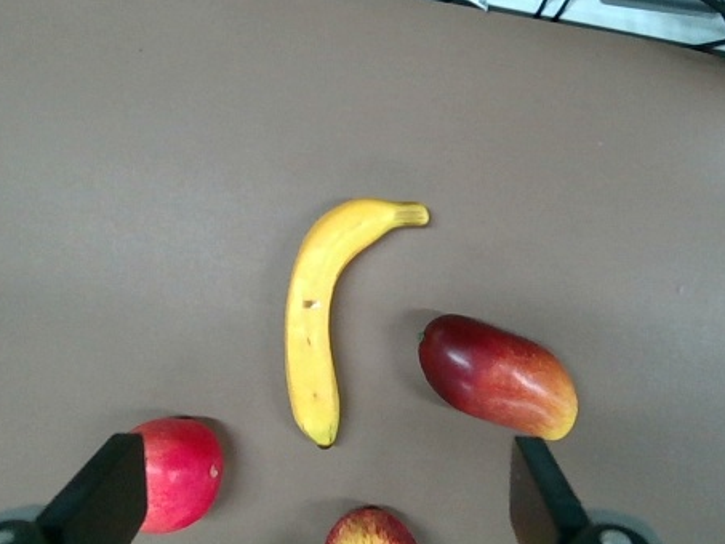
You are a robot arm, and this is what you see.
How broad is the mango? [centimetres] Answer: 6.3 centimetres
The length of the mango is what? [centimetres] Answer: 11.8 centimetres
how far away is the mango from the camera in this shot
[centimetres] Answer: 41.9 centimetres
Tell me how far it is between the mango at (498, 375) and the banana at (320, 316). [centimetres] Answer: 13.0 centimetres
